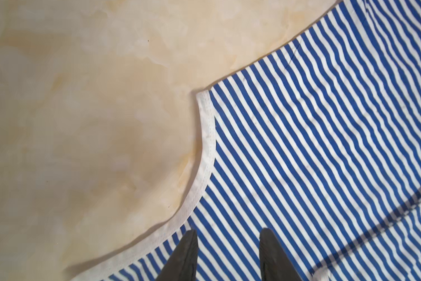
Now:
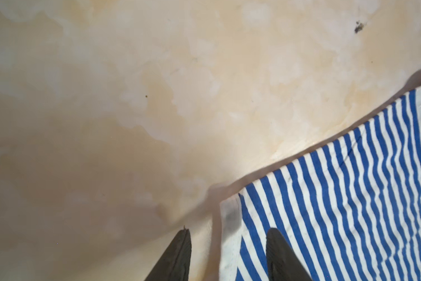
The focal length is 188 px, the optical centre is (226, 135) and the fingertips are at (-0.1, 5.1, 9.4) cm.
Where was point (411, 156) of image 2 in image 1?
[357, 54]
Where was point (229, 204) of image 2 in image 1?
[202, 95]
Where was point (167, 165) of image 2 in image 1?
[164, 78]
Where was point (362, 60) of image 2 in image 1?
out of view
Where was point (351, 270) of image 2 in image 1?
[318, 153]
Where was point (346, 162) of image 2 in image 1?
[291, 64]
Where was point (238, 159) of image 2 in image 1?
[207, 71]
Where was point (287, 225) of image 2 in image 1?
[251, 114]
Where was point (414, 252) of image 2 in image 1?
[389, 140]
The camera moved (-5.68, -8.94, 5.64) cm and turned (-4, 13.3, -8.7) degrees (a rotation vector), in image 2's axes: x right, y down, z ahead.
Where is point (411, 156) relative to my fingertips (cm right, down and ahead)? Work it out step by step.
Match in image 1: (357, 54)
Lens distortion: small
With the camera's turn undone = (357, 54) rotated by (4, -13.3, 8.7) degrees = (313, 65)
Shift in x = 313 - 411 = -98 px
Pixels from centre = 313 - 226 = 87 px
Depth = (focal length · move right - pixels from centre · move ahead) / shift = (188 · (-5.68) - 87 · 5.64) / (-98) = (-1067.84 - 490.68) / (-98) = -1558.52 / (-98) = 15.9 cm
Right of the camera = (x - centre x) · depth / focal length = (411 - 226) · 15.9 / 188 = 15.6 cm
Down from the camera = (y - centre y) · depth / focal length = (156 - 135) · 15.9 / 188 = 1.8 cm
From the fingertips = (right, down, depth) - fingertips = (15.6, 1.8, 15.9) - (-0.1, 5.1, 9.4) = (15.7, -3.3, 6.5) cm
Between the fingers? no
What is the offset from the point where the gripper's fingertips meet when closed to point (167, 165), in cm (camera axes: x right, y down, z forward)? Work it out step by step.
Match in image 1: (164, 78)
Lens distortion: small, but non-square pixels can throw off triangulation
Estimated depth ≈ 10.3 cm
Right of the camera = (x - centre x) · depth / focal length = (167 - 226) · 10.3 / 188 = -3.2 cm
Down from the camera = (y - centre y) · depth / focal length = (165 - 135) · 10.3 / 188 = 1.6 cm
From the fingertips = (right, down, depth) - fingertips = (-3.2, 1.6, 10.3) - (-0.1, 5.1, 9.4) = (-3.1, -3.5, 0.9) cm
Between the fingers? no
